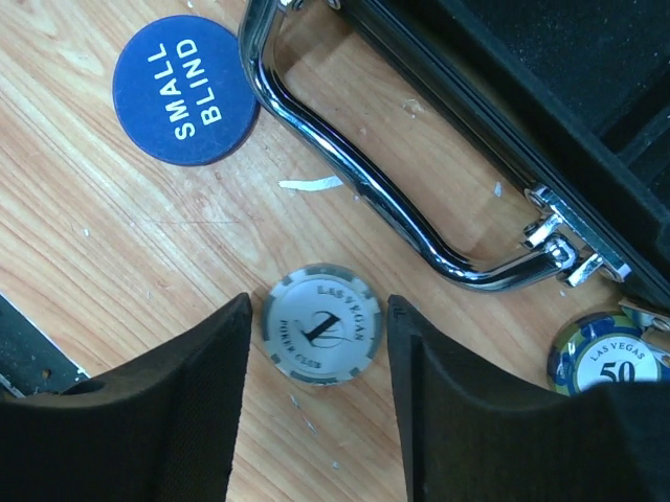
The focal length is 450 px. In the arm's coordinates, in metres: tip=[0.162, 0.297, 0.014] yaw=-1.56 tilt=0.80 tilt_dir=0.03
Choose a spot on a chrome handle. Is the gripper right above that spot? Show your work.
Chrome handle: at (551, 256)
Where the gripper would land: (321, 307)
Gap right in the image ≈ 0.062 m
Gap up in the image ≈ 0.019 m
Image right, in the arm's axes = (cos(yaw), sin(yaw)) = (cos(-1.56), sin(-1.56)) = (0.011, -1.000)
Image up, in the arm's axes = (-sin(yaw), cos(yaw)) = (1.000, 0.011)
Move = gap right * image right + gap up * image up = 0.062 * (0.011, -1.000) + 0.019 * (1.000, 0.011) = (0.020, -0.062) m
Goal = tip + move = (0.162, 0.297) + (0.020, -0.062) = (0.182, 0.235) m
Length of the move = sqrt(0.020^2 + (-0.062)^2) = 0.065 m
Lined up (within 0.02 m)? 0.065 >= 0.02, so no
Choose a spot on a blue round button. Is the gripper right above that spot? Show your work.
Blue round button: at (184, 98)
Where the gripper would land: (321, 307)
Gap right in the image ≈ -0.044 m
Gap up in the image ≈ 0.068 m
Image right, in the arm's axes = (cos(yaw), sin(yaw)) = (cos(-1.56), sin(-1.56)) = (0.011, -1.000)
Image up, in the arm's axes = (-sin(yaw), cos(yaw)) = (1.000, 0.011)
Move = gap right * image right + gap up * image up = -0.044 * (0.011, -1.000) + 0.068 * (1.000, 0.011) = (0.068, 0.045) m
Goal = tip + move = (0.162, 0.297) + (0.068, 0.045) = (0.230, 0.342) m
Length of the move = sqrt(0.068^2 + 0.045^2) = 0.082 m
Lined up (within 0.02 m)? 0.082 >= 0.02, so no
